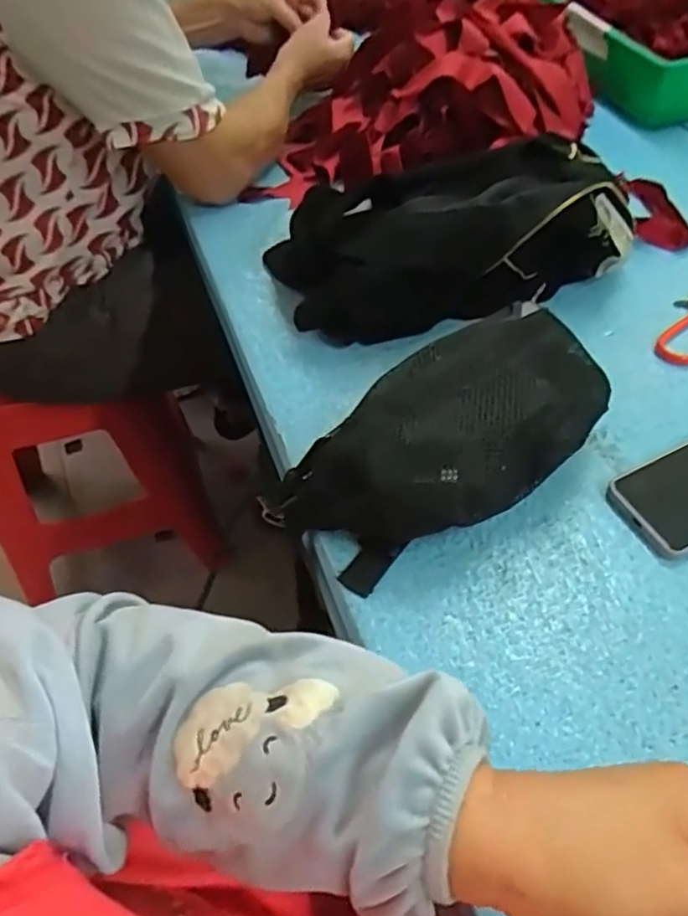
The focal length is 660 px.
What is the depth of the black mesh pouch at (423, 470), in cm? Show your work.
Opposite edges: (297, 536), (564, 325)
Actual size ≈ 25.1 cm
Size in the image = √((564 - 297)² + (536 - 325)²) = 340 px
Depth = focal length · actual size / size in the image = 660 · 25.1 / 340 = 48.7 cm
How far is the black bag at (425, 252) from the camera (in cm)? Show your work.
Opposite edges: (274, 277), (627, 196)
Actual size ≈ 34.6 cm
Size in the image = √((627 - 274)² + (277 - 196)²) = 362 px
Depth = focal length · actual size / size in the image = 660 · 34.6 / 362 = 63.1 cm
